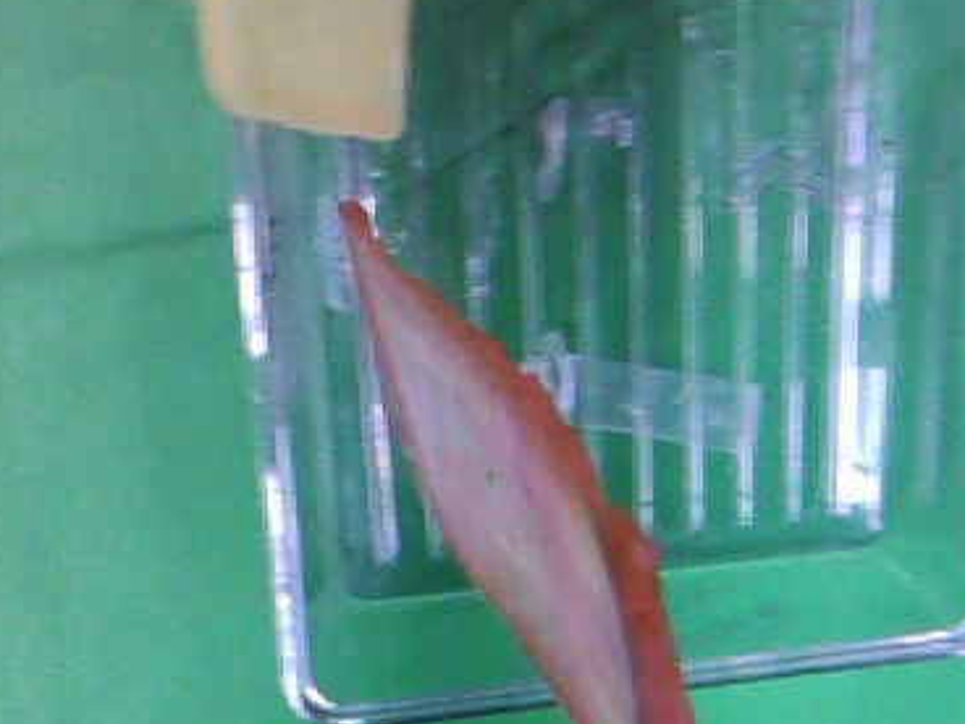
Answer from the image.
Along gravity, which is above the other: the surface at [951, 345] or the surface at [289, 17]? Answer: It's the surface at [289, 17].
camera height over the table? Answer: The camera is at 262 millimetres.
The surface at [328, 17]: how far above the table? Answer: It's 25 millimetres up.
